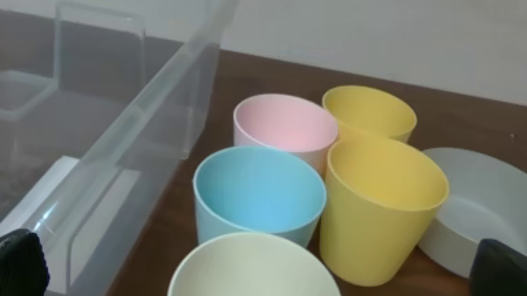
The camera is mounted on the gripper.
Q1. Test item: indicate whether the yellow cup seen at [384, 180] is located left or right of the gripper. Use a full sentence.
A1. In the photo, the yellow cup seen at [384, 180] is found to the right of the gripper.

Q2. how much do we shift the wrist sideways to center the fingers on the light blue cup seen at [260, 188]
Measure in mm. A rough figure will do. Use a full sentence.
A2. The left/right gap between the gripper fingers and the light blue cup seen at [260, 188] measures 5 mm to the right.

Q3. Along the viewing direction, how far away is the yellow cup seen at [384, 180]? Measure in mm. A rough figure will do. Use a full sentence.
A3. The yellow cup seen at [384, 180] is at a depth of 322 mm.

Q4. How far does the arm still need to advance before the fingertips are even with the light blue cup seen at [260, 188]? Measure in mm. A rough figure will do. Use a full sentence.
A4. Looking down the gripper's axis, the fingertips are behind the light blue cup seen at [260, 188] by 176 mm.

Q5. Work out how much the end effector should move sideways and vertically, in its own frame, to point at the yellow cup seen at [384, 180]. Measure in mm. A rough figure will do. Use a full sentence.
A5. Move the gripper 95 mm to the right and 109 mm down.

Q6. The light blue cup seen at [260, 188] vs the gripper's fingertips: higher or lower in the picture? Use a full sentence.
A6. In the picture, the light blue cup seen at [260, 188] appears higher than the gripper's fingertips.

